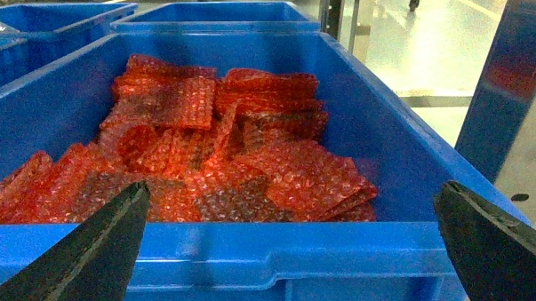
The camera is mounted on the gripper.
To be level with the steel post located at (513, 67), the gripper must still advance 14.5cm.
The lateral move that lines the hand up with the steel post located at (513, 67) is 15.9cm to the right.
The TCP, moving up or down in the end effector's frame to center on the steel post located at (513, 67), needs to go 2.3cm down.
